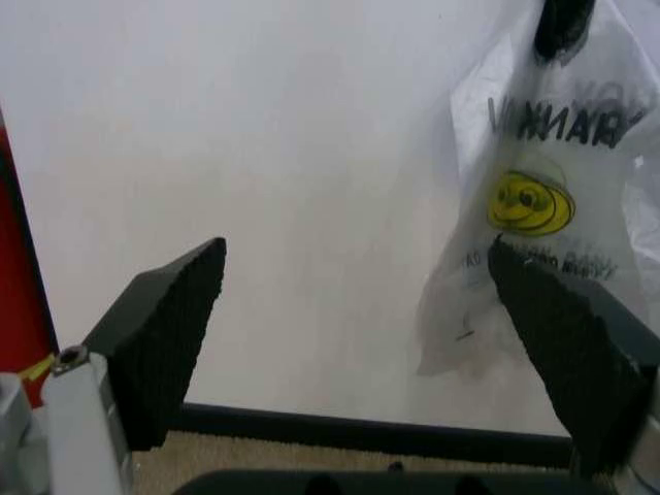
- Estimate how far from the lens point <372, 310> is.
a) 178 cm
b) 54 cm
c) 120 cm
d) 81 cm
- b
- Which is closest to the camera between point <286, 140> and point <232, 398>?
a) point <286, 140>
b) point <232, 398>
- a
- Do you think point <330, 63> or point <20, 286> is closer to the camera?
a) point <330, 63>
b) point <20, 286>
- a
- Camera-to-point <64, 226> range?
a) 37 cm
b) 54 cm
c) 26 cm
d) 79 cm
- b
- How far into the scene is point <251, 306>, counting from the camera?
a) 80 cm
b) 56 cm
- b
